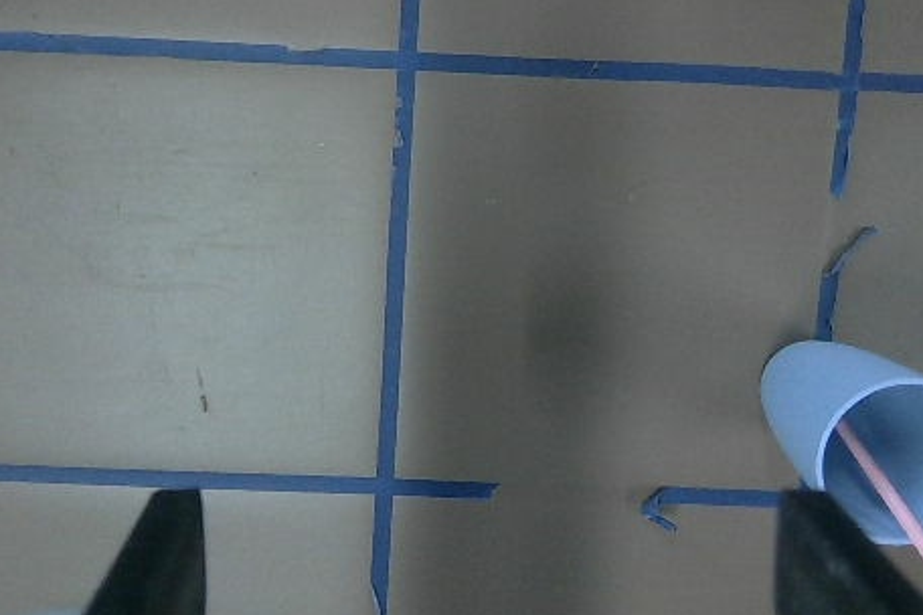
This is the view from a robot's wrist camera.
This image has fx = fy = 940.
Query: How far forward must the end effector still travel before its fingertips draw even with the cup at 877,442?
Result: 32.6cm
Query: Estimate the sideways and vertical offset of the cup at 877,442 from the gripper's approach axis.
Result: right 23.6cm, down 12.0cm
